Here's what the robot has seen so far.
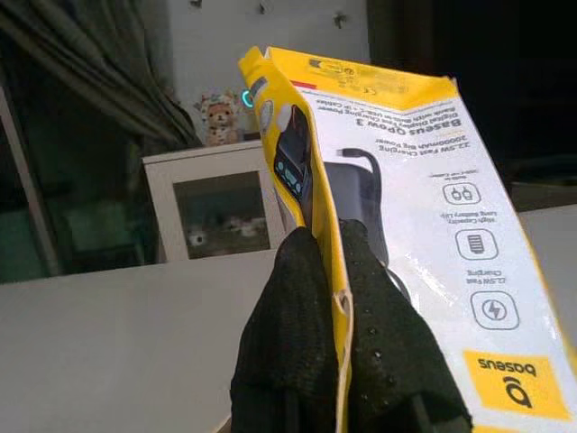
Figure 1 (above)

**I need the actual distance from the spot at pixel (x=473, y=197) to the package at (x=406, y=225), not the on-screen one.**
Roughly 2.9 centimeters.

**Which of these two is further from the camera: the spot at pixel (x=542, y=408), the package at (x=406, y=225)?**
The package at (x=406, y=225).

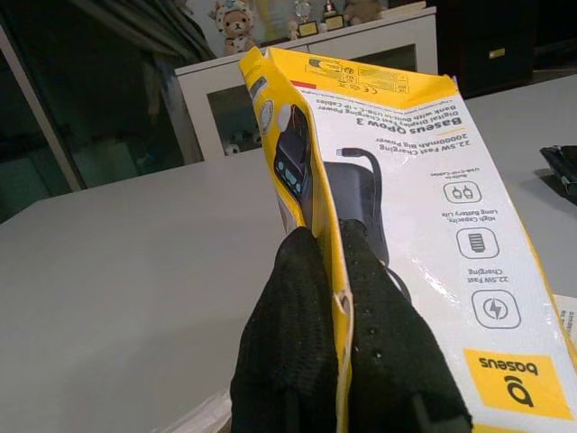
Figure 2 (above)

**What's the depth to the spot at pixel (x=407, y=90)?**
Roughly 18.4 centimeters.

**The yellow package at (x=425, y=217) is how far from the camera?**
Roughly 13.6 centimeters.

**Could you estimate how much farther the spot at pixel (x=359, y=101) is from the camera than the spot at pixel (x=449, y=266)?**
Roughly 5.1 centimeters.

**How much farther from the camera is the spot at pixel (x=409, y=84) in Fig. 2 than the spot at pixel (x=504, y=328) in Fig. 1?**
8.0 centimeters.

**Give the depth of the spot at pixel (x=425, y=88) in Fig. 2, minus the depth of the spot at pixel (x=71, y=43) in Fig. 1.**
-95.9 centimeters.

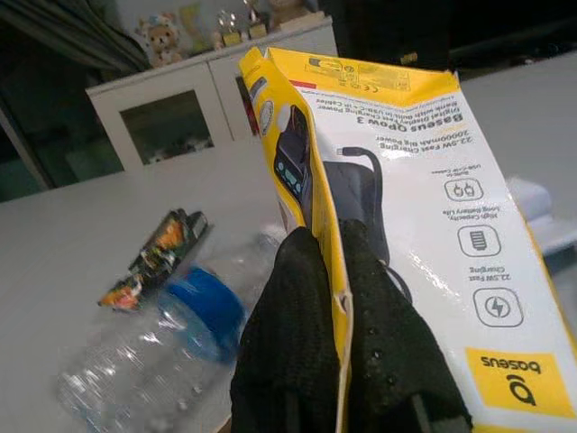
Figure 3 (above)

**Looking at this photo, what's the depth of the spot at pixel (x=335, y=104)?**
Roughly 16.7 centimeters.

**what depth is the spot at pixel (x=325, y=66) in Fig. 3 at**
Roughly 18.5 centimeters.

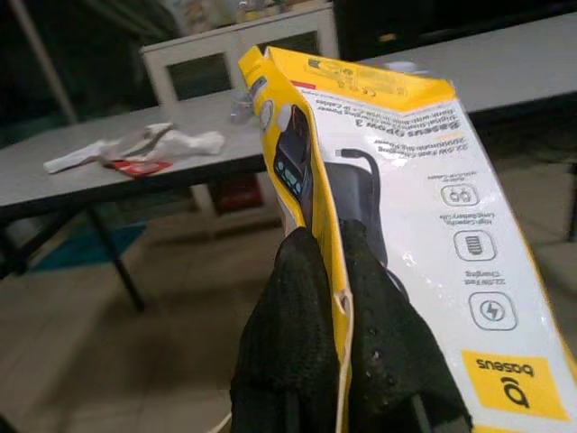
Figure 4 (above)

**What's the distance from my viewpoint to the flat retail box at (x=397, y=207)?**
Roughly 13.2 centimeters.

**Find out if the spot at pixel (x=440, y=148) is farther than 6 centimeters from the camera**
Yes.

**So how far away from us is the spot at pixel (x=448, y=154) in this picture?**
Roughly 14.6 centimeters.

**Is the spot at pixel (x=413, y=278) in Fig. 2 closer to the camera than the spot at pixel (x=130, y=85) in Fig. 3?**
Yes.

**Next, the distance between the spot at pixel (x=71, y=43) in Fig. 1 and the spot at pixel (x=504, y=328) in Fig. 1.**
Roughly 139.7 centimeters.

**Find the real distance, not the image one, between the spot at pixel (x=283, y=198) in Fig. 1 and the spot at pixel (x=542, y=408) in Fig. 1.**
Roughly 9.2 centimeters.

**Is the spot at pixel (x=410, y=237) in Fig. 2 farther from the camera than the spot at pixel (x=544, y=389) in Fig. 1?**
Yes.

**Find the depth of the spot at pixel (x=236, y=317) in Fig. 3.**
Roughly 18.5 centimeters.

